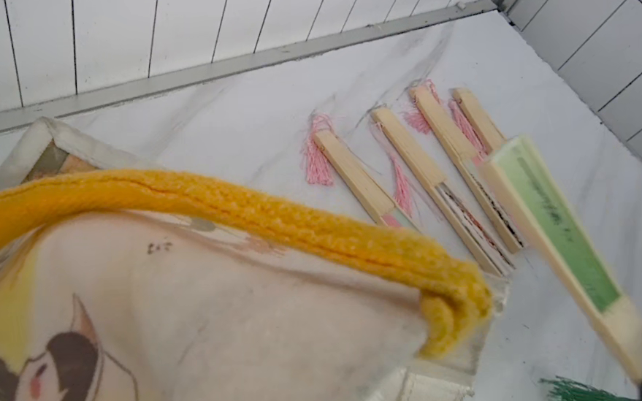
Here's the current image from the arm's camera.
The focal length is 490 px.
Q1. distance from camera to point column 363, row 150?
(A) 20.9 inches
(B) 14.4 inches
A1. A

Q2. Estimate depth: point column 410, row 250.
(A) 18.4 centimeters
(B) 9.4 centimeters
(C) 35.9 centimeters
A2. B

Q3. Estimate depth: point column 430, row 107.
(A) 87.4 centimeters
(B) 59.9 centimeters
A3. B

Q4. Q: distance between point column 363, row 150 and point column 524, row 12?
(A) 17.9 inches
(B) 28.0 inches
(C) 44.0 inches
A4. A

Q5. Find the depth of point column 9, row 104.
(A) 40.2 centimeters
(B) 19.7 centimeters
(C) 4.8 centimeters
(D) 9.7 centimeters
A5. A

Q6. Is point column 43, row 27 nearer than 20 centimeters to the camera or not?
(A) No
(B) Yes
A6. A

